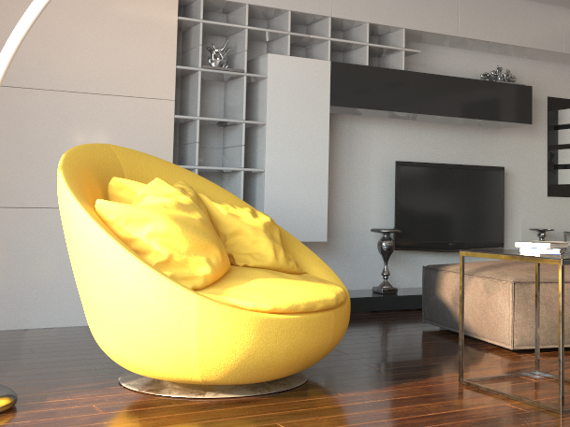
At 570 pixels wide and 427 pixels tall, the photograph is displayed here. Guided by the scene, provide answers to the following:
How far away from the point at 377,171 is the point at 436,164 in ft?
1.62

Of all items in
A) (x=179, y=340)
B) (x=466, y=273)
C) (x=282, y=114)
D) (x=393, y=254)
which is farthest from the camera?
(x=393, y=254)

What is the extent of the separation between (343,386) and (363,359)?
63 cm

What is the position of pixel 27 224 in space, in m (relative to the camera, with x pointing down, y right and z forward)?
(0.06, -1.48, 4.92)

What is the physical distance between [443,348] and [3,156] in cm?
270

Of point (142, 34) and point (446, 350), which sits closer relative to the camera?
point (446, 350)

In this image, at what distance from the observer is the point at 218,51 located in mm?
5482

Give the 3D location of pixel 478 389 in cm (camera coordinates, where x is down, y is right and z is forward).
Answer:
(72, 80, 339)

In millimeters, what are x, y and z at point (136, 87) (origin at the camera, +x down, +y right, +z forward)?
(-791, -924, 5179)

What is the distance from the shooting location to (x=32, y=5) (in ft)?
9.45

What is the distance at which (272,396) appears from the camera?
3253mm

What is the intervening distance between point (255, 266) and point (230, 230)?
223mm

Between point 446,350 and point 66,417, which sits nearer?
point 66,417

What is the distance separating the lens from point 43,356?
4.08 meters

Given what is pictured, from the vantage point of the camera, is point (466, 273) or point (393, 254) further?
point (393, 254)

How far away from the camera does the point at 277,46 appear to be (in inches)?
228

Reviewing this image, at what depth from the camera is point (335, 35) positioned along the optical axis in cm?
622

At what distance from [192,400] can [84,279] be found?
61cm

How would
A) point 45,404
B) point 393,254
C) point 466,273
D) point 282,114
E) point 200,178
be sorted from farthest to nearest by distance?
point 393,254, point 282,114, point 466,273, point 200,178, point 45,404

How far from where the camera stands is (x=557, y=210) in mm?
7281

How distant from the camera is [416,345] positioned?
4.47 m

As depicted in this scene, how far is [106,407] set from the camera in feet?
10.1

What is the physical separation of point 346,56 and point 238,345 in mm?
3689
